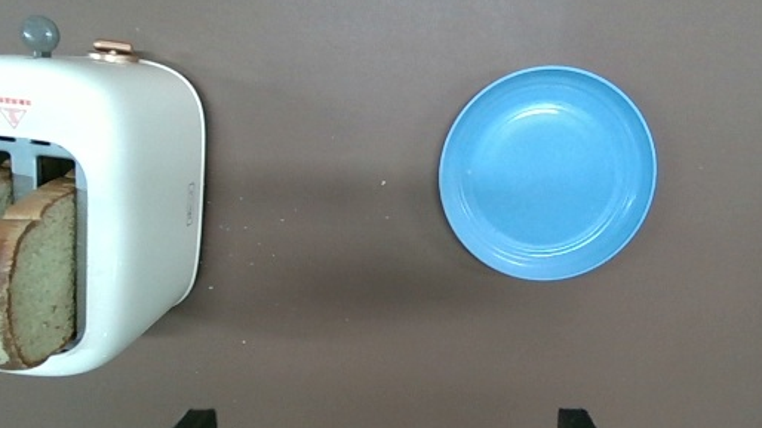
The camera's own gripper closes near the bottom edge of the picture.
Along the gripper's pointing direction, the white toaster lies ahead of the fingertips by 220 mm.
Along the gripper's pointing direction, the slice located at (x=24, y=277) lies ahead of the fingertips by 169 mm.
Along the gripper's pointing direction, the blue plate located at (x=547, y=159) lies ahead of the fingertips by 381 mm.
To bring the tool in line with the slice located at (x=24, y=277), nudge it left.
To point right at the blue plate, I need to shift 123 mm to the right and 69 mm up.
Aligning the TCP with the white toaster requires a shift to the left.
